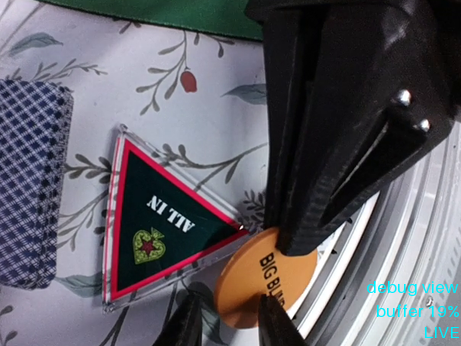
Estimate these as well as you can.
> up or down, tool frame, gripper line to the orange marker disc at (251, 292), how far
up by 1.0 centimeters
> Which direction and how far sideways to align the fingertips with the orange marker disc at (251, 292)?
right by 0.8 centimeters
